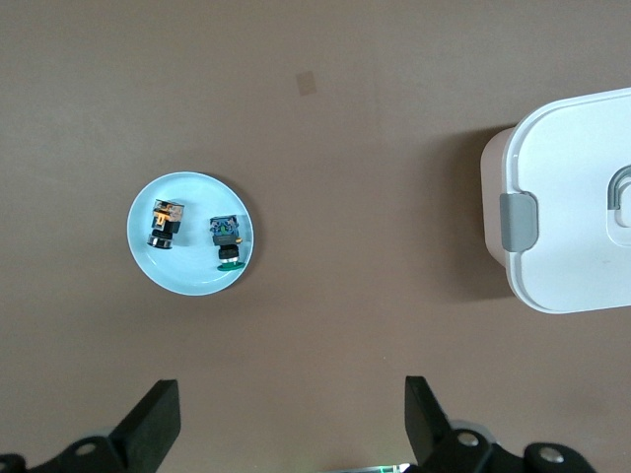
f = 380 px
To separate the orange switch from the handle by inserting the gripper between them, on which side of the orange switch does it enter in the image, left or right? right
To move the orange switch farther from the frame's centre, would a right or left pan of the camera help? right
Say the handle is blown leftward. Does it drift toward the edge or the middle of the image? the middle
